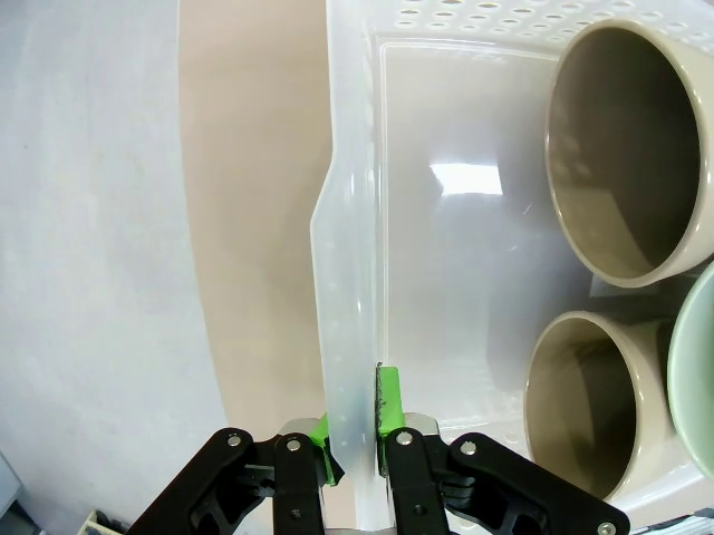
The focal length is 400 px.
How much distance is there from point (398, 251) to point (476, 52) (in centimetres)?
10.0

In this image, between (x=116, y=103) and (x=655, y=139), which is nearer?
(x=655, y=139)

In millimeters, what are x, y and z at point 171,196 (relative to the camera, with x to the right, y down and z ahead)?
(-537, -222, 1076)

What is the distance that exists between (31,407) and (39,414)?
6.3cm

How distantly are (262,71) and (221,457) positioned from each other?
15.9 centimetres

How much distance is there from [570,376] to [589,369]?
0.01 m

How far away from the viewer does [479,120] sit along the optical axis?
169 mm

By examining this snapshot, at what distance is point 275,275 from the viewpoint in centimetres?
20.9

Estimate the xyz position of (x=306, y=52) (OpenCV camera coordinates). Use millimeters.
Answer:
(-23, -99, 162)

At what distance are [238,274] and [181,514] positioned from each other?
14.8 cm

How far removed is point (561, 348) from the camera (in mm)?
169

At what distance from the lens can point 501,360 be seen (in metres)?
0.21

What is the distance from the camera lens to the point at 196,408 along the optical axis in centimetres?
139.7

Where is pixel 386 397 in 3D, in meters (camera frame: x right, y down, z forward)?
(0.010, 0.041, 0.130)

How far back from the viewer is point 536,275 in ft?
0.63

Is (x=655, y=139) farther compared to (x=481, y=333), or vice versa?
(x=481, y=333)

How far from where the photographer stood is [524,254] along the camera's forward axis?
189 millimetres

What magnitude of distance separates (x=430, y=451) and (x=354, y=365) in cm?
3.2

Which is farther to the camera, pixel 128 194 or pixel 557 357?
pixel 128 194

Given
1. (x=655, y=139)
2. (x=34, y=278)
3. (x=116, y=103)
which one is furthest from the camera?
(x=34, y=278)

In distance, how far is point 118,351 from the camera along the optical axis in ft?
4.40

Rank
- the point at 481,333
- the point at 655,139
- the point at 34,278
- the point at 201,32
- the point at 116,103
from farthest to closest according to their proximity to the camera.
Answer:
the point at 34,278
the point at 116,103
the point at 481,333
the point at 201,32
the point at 655,139

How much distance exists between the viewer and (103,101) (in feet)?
3.20
